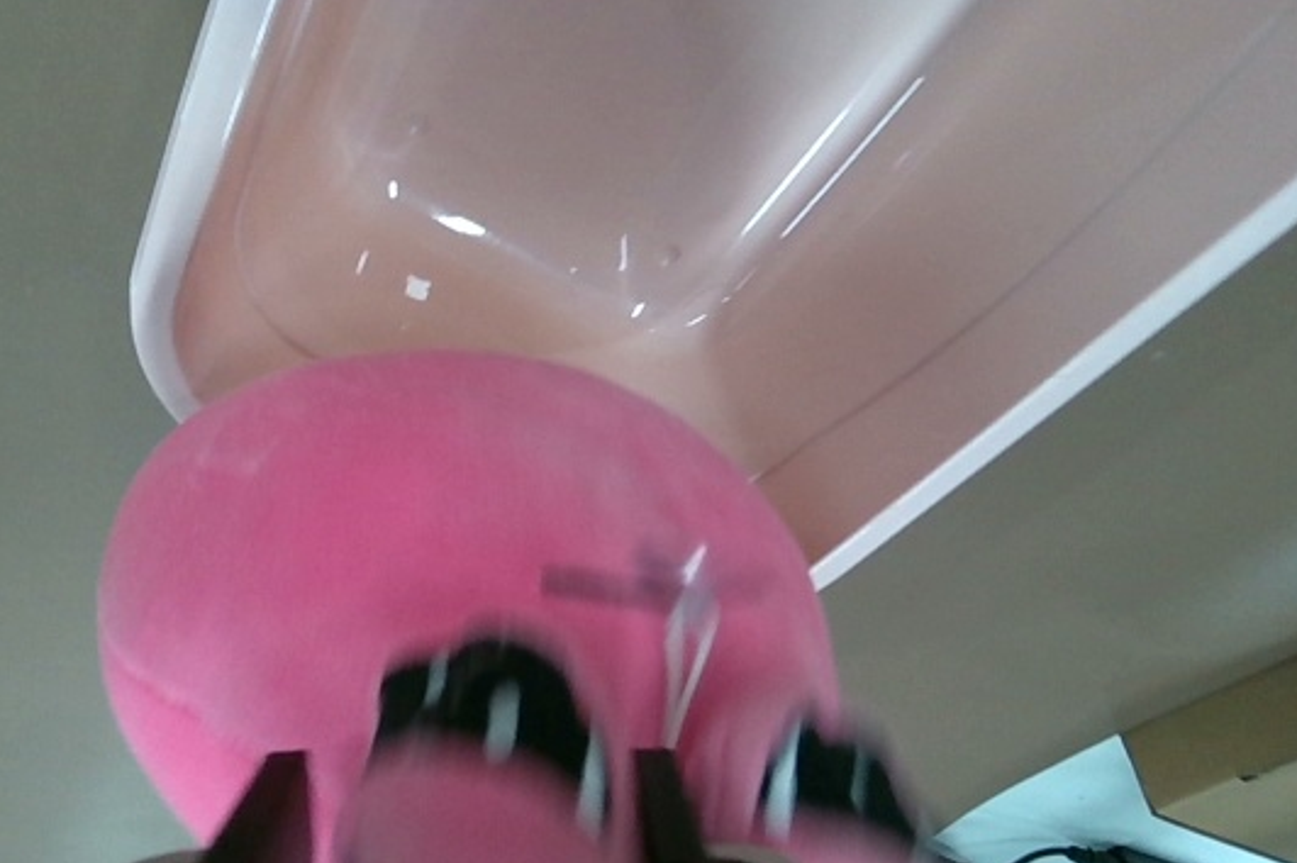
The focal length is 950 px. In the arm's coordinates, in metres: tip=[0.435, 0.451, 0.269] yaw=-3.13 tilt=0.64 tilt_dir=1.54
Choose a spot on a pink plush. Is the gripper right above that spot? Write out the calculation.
Pink plush: at (357, 518)
Going straight down, the gripper lands at: (519, 128)
Gap right in the picture ≈ -0.027 m
Gap up in the picture ≈ 0.010 m (measured parallel to the ground, though from here the point appears below the landing spot)
Picture right, in the arm's axes = (cos(yaw), sin(yaw)) = (cos(-3.13), sin(-3.13)) = (-1.000, -0.012)
Picture up, in the arm's axes = (-sin(yaw), cos(yaw)) = (0.012, -1.000)
Move = gap right × picture right + gap up × picture up = -0.027 × (-1.000, -0.012) + 0.010 × (0.012, -1.000) = (0.027, -0.010) m
New position = tip + move = (0.435, 0.451) + (0.027, -0.010) = (0.462, 0.441) m
Length of the move = √(0.027² + (-0.010)²) = 0.029 m
Lined up (within 0.02 m)? 0.029 ≥ 0.02, so no
